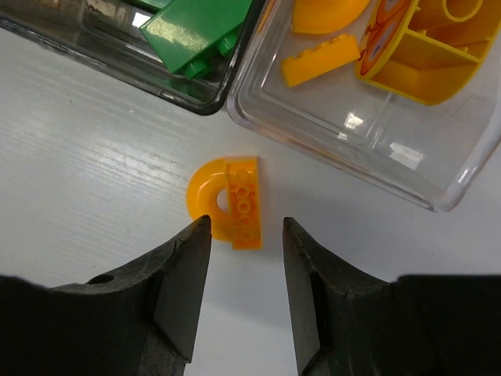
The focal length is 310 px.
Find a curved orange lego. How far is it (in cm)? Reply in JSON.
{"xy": [315, 16], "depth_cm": 12.9}
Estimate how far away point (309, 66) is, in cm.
13.1
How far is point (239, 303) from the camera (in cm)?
18.5
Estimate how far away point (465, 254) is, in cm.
17.8
